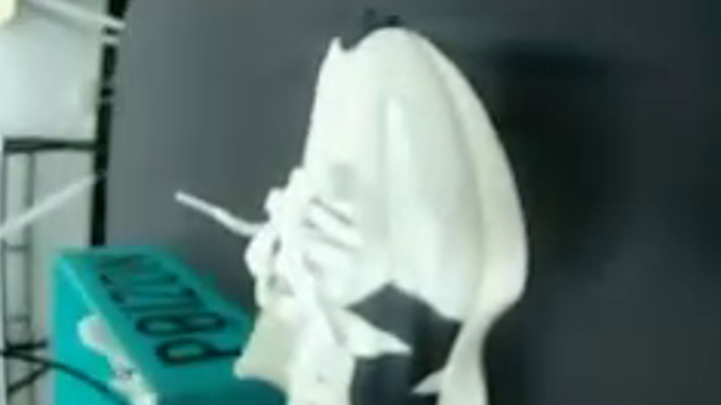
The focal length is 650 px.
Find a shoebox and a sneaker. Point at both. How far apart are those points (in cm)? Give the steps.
Shoebox: at (151, 400), depth ≈ 50.9 cm
Sneaker: at (388, 253), depth ≈ 29.2 cm
Gap across the image ≈ 21.8 cm
Depth gap = 50.9 - 29.2 = 21.7 cm
Total distance = √(gap across the image² + depth gap²) = √(21.8² + 21.7²) = 30.8 cm
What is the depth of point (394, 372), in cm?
30.9
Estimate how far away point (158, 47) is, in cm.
92.0
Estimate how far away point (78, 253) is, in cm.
80.8
